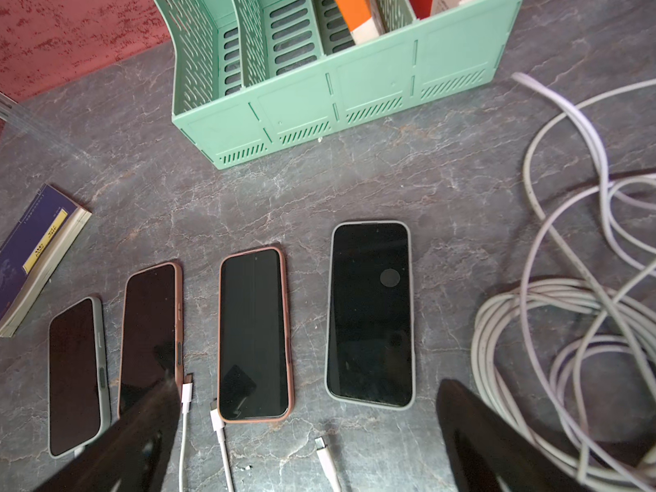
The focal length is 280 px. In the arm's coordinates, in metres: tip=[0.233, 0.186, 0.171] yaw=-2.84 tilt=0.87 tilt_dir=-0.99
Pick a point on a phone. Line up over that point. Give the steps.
Phone: at (370, 354)
Spot straight below the gripper: (362, 372)
Error right in the picture ≈ 0.008 m
Error up in the picture ≈ 0.013 m
Picture right, in the arm's axes = (cos(yaw), sin(yaw)) = (cos(-2.84), sin(-2.84)) = (-0.955, -0.297)
Picture up, in the arm's axes = (-sin(yaw), cos(yaw)) = (0.297, -0.955)
Move = error right * picture right + error up * picture up = 0.008 * (-0.955, -0.297) + 0.013 * (0.297, -0.955) = (-0.004, -0.015) m
New position = tip + move = (0.233, 0.186) + (-0.004, -0.015) = (0.229, 0.171) m
Length of the move = sqrt((-0.004)^2 + (-0.015)^2) = 0.016 m
Lined up before moving (within 0.02 m)? 0.016 < 0.02, so yes
